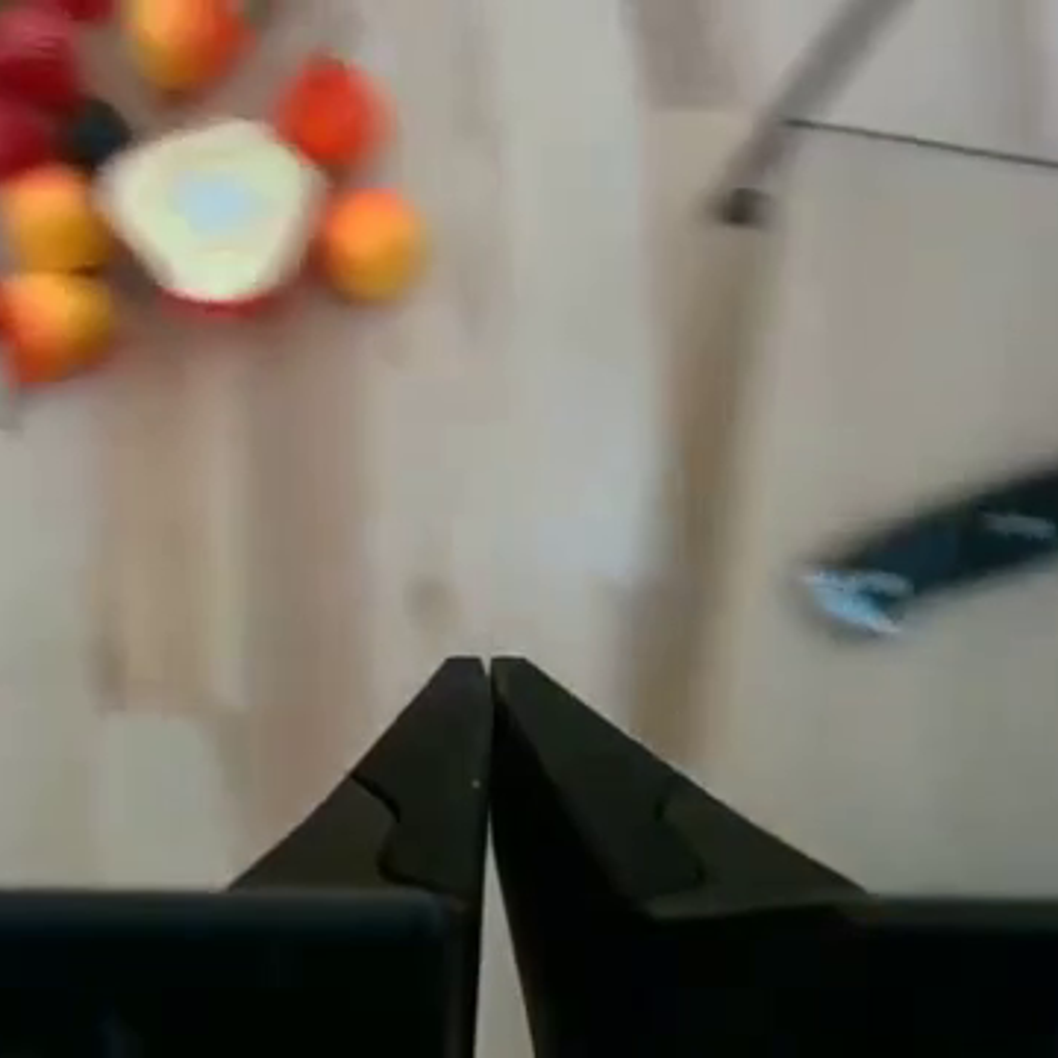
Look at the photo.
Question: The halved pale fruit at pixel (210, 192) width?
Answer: 0.057 m

